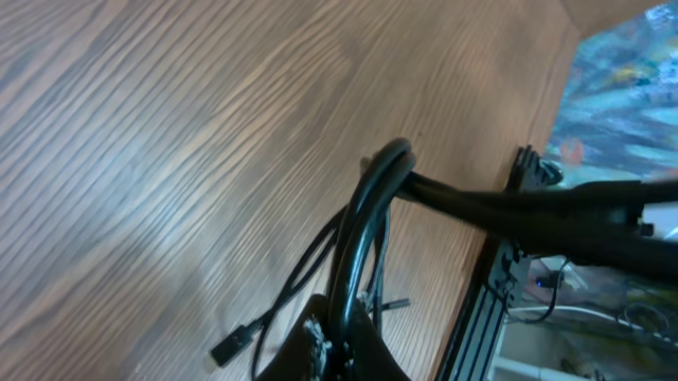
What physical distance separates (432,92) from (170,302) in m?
0.398

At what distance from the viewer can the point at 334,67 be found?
0.391 metres

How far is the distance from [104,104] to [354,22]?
11.24 inches

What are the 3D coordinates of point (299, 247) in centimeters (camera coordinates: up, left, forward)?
(-5.5, 4.0, 33.6)

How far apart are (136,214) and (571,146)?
3.774ft

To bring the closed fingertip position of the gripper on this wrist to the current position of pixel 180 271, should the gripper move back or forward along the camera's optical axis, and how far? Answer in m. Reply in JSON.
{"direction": "forward", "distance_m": 0.184}

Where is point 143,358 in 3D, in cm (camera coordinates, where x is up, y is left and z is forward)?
(-12.7, 14.9, 25.8)

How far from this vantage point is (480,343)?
423 millimetres

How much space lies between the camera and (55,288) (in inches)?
9.34

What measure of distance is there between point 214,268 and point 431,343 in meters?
0.268

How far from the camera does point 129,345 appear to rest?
255 mm

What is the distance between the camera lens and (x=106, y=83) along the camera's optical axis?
272 mm

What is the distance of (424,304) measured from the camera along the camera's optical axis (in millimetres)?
408

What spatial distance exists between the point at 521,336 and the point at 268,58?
1975mm

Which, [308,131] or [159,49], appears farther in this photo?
[308,131]

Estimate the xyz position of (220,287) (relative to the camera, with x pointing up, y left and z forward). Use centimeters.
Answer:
(-8.2, 10.2, 29.4)

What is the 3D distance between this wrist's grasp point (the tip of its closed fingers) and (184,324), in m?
0.231

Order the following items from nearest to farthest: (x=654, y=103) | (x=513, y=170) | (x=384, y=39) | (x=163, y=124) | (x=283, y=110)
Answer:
(x=163, y=124) < (x=283, y=110) < (x=384, y=39) < (x=513, y=170) < (x=654, y=103)

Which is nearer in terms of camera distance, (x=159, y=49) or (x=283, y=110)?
(x=159, y=49)

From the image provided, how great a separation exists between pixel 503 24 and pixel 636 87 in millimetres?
466

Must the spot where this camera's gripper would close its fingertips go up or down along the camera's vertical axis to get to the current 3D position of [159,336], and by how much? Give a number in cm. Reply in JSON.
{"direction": "down", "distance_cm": 7.9}

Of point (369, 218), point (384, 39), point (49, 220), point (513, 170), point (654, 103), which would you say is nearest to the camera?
point (369, 218)

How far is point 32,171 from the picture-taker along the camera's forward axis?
0.788ft

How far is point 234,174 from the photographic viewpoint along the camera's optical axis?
0.314 metres

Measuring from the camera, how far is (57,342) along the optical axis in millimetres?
234

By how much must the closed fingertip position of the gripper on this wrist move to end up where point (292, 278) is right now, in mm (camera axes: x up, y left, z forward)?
(-50, 44, 233)
